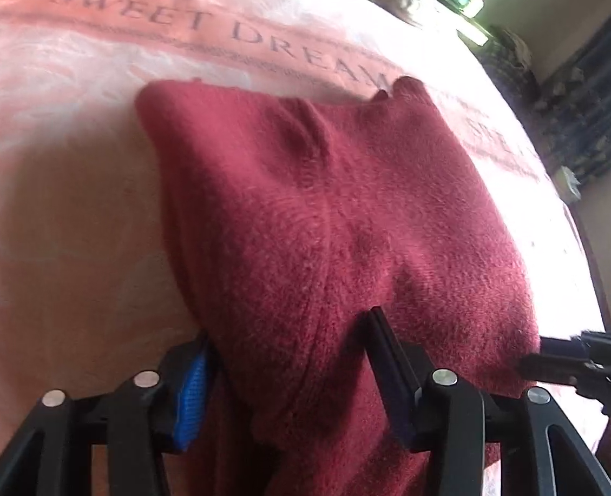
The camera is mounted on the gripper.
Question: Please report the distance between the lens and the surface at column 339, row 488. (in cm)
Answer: Approx. 10.3 centimetres.

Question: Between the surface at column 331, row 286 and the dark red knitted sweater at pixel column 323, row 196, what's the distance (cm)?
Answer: Approx. 4.6 centimetres.

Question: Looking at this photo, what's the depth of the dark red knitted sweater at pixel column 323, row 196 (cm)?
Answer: Approx. 14.5 centimetres.

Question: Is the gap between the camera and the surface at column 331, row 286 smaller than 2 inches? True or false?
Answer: False.

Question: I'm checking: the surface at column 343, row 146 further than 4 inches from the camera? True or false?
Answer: True.

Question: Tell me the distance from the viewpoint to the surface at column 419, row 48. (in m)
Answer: Approx. 0.508 metres.

